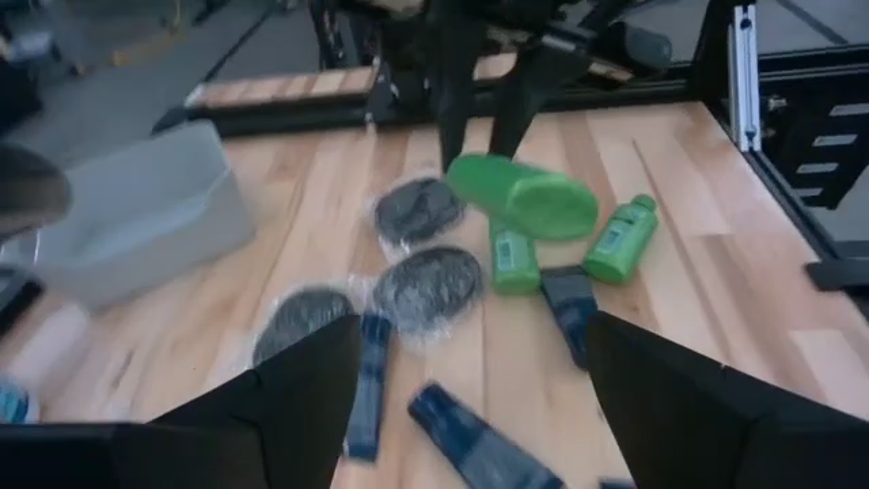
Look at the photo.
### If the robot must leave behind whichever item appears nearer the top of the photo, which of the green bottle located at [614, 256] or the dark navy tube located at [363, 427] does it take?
The dark navy tube.

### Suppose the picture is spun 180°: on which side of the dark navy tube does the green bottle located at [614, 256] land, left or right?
Left.

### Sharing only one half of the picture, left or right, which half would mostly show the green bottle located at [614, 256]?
Right.

